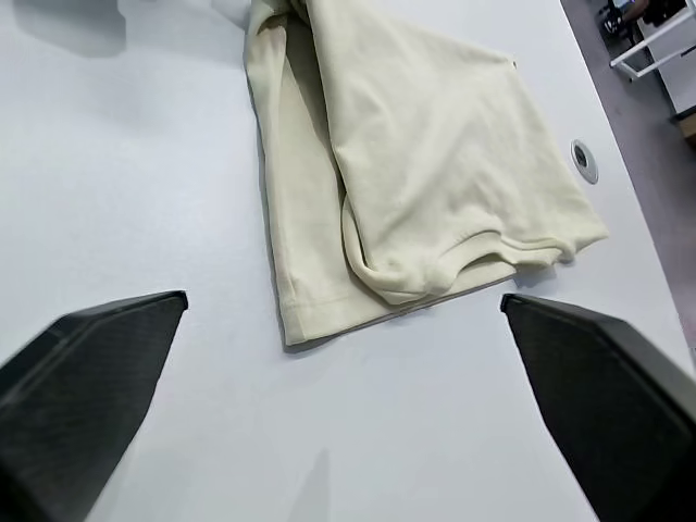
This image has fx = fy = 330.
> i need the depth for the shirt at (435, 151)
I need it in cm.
Close to 24.6 centimetres.
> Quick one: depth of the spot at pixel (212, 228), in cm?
Maybe 17.4 centimetres.
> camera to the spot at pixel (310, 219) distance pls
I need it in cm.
About 19.3 centimetres from the camera.
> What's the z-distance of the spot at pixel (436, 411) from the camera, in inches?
About 8.2 inches from the camera.
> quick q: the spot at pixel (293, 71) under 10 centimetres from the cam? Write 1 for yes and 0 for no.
0
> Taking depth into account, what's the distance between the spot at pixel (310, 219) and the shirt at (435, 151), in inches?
They're about 4.7 inches apart.
